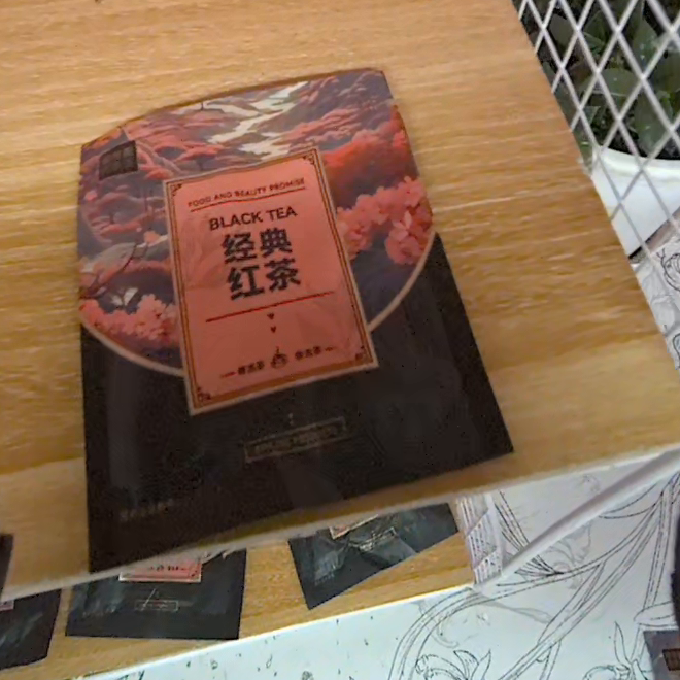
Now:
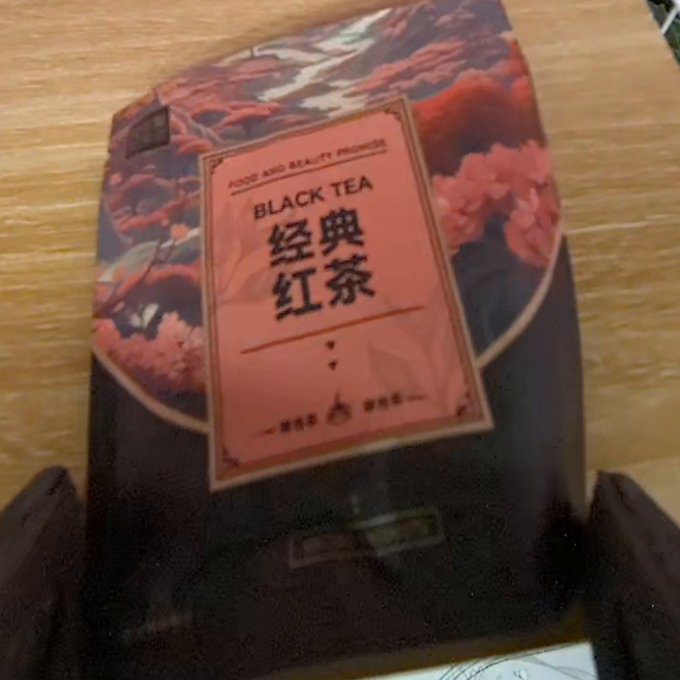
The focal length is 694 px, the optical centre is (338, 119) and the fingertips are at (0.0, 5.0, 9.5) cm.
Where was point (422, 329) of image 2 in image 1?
[332, 306]
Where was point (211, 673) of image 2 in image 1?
[185, 533]
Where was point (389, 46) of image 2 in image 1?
[306, 109]
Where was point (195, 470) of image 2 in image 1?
[175, 402]
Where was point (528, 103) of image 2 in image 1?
[404, 150]
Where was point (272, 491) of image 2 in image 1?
[233, 414]
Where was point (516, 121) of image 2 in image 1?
[395, 167]
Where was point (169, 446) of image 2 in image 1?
[153, 386]
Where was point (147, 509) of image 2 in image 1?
[137, 429]
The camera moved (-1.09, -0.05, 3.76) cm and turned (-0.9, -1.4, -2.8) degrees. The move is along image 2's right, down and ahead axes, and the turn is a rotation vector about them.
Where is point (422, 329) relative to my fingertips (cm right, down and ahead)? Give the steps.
In image 1: (332, 306)
Lens distortion: small
Corrected for the turn = (332, 306) rotated by (0.9, 1.4, 2.8) degrees = (340, 294)
Disparity in x = 340 - 422 = -82 px
Pixels from centre = 340 - 338 = 2 px
Depth = (focal length * move right - pixels from centre * move ahead) / disparity = (694 * (-1.09) - 2 * 3.76) / (-82) = (-756.46 - 7.52) / (-82) = -763.98 / (-82) = 9.3 cm
Right of the camera ~ 1.1 cm
Down from the camera ~ 2.6 cm
From the fingertips = (right, down, depth) - fingertips = (1.1, 2.6, 9.3) - (0.0, 5.0, 9.5) = (1.1, -2.4, -0.2) cm
Between the fingers? no
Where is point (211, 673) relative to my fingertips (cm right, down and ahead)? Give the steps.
In image 1: (185, 533)
Lens distortion: small
Corrected for the turn = (185, 533) rotated by (0.9, 1.4, 2.8) degrees = (185, 509)
Disparity in y = 509 - 673 = -164 px
Pixels from centre = 509 - 119 = 390 px
Depth = (focal length * move down - pixels from centre * move ahead) / disparity = (694 * (-0.05) - 390 * 3.76) / (-164) = (-34.7 - 1466.4) / (-164) = -1501.1 / (-164) = 9.2 cm
Right of the camera ~ -1.7 cm
Down from the camera ~ 6.9 cm
From the fingertips = (right, down, depth) - fingertips = (-1.7, 6.9, 9.2) - (0.0, 5.0, 9.5) = (-1.7, 1.9, -0.3) cm
Between the fingers? maybe
